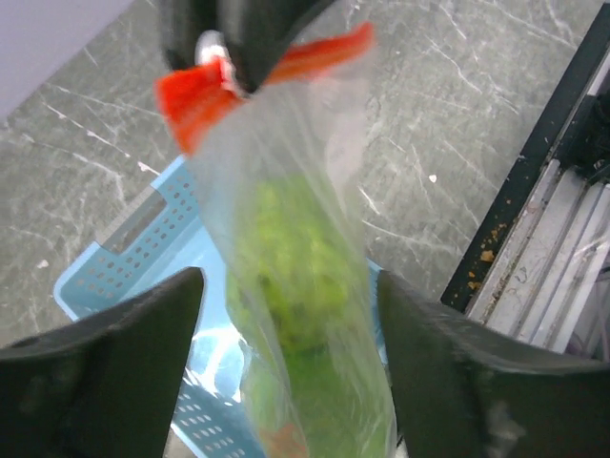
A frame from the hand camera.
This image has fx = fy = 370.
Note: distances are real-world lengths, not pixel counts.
The segment joining the spot at [186, 298] and the spot at [213, 340] has a length of 11.5 inches.
The distance between the camera and the spot at [63, 332] comes out to 3.2 inches.
The distance from the camera to the spot at [412, 14] is 22.4 inches.
